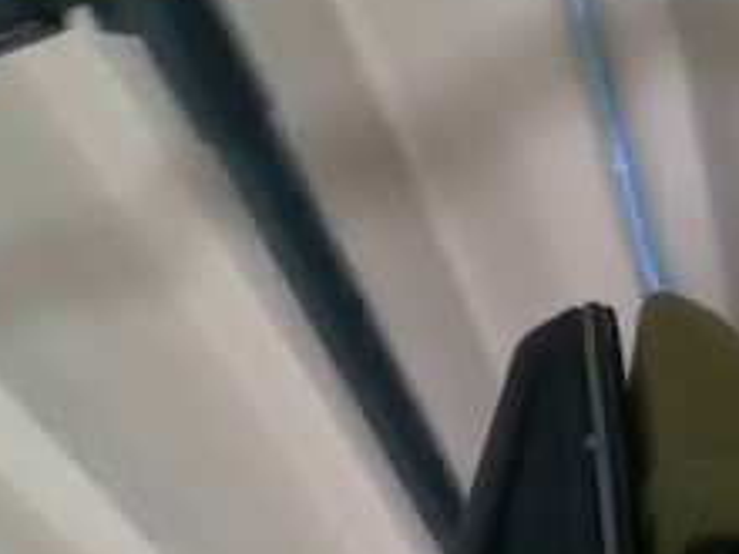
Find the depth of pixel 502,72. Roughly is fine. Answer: ~22 in
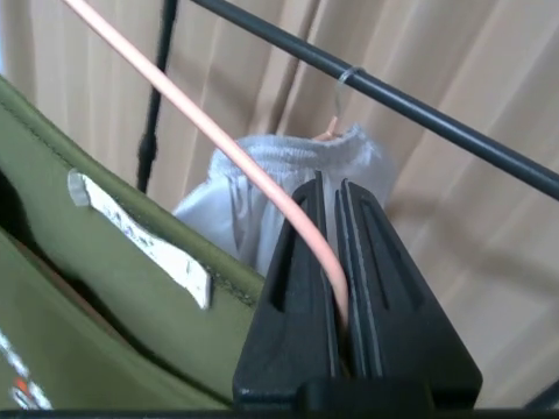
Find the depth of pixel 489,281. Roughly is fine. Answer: ~24 in
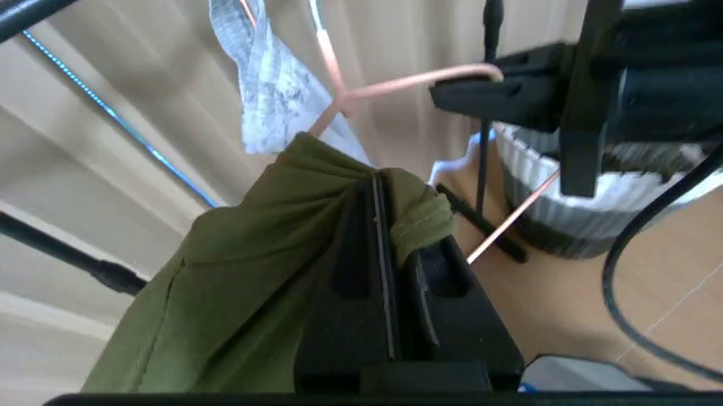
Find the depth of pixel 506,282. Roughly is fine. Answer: ~46 in
